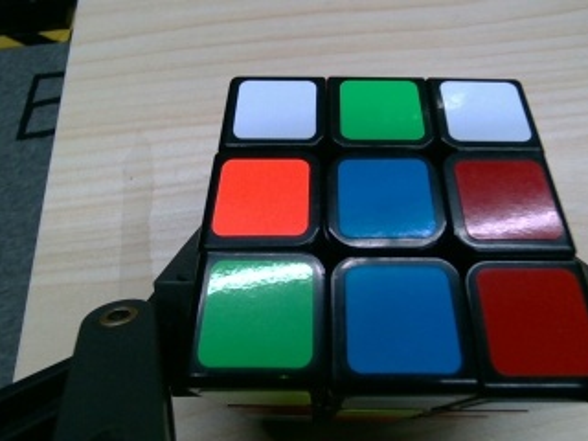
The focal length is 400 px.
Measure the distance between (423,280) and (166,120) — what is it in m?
0.122

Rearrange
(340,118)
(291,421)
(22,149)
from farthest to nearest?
1. (22,149)
2. (291,421)
3. (340,118)

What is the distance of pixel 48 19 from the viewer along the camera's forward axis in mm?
1120

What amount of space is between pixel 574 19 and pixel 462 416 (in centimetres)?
16.8

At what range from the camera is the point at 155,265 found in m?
0.125

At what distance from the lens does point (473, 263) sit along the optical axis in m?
0.063

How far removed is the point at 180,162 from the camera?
0.142 m

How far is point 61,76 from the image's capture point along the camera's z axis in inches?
42.95

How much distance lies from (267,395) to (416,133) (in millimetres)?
52

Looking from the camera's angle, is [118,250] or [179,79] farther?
[179,79]

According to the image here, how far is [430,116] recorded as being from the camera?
0.245 feet

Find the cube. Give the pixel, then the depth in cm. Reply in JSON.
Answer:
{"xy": [388, 228], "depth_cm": 6.4}

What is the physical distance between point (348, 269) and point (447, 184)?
0.076 ft

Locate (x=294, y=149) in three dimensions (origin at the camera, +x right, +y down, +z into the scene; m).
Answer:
(0.000, -0.013, 0.073)

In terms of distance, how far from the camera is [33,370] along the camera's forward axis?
113 millimetres

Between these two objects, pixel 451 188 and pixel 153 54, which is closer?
pixel 451 188

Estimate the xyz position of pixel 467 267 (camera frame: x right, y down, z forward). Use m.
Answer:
(0.029, 0.008, 0.064)

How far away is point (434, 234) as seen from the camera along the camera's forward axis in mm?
63
